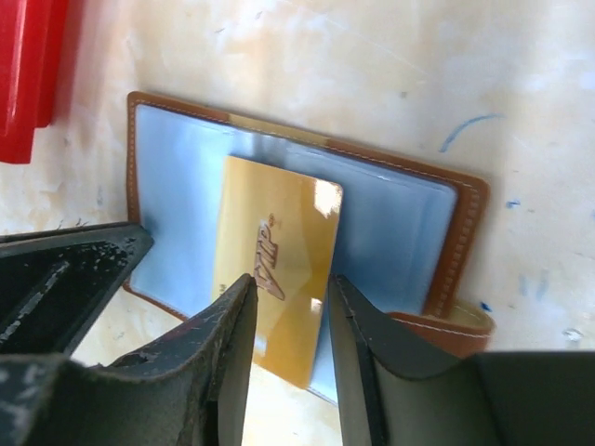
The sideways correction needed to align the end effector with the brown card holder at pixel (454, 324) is 5.4 centimetres right.
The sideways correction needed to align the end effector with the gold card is 0.6 centimetres left.
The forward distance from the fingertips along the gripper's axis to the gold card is 2.3 centimetres.
